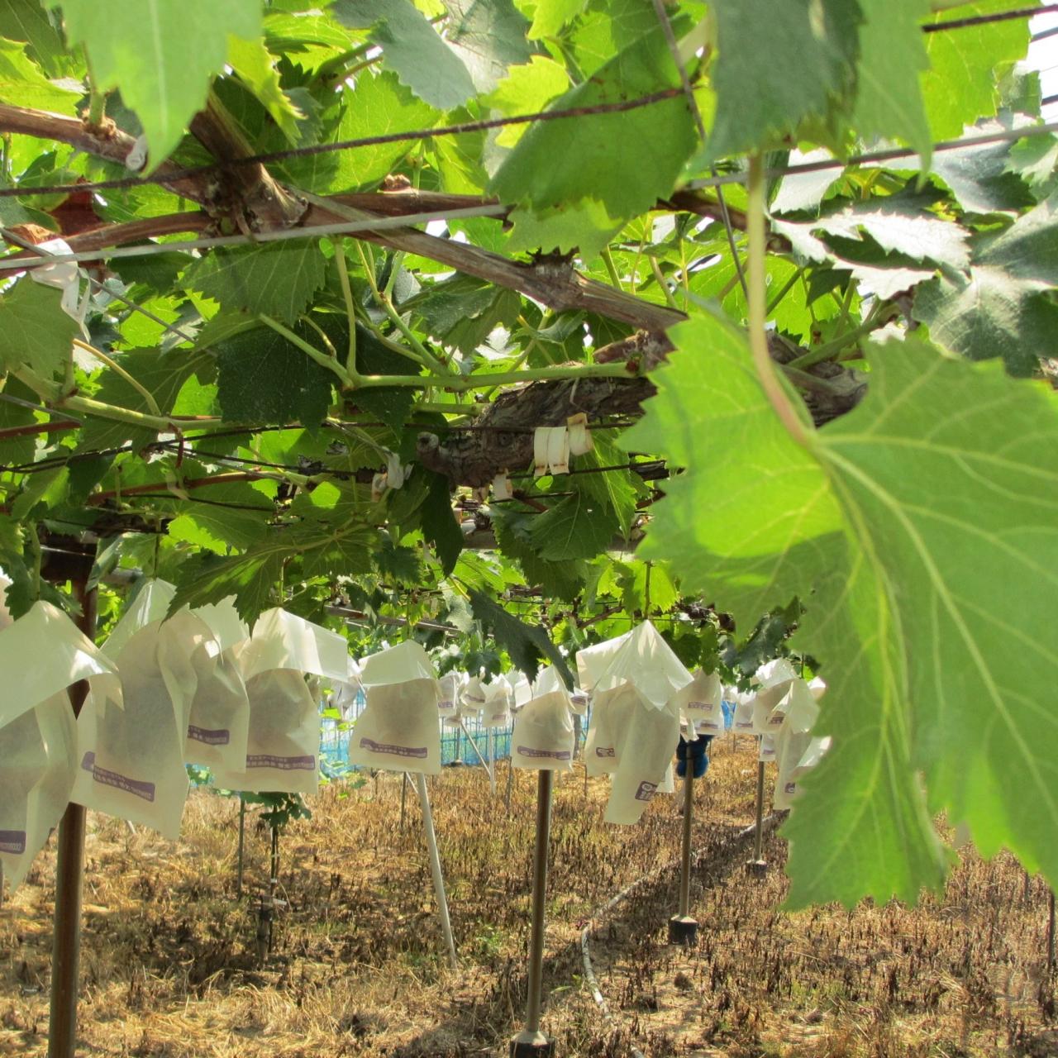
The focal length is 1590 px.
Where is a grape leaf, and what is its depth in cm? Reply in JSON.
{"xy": [605, 140], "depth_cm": 112.0}
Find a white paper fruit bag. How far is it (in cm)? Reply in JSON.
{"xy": [144, 720], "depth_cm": 215.5}
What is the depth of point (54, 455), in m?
2.144
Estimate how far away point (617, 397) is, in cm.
160.7
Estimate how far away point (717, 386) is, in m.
1.002
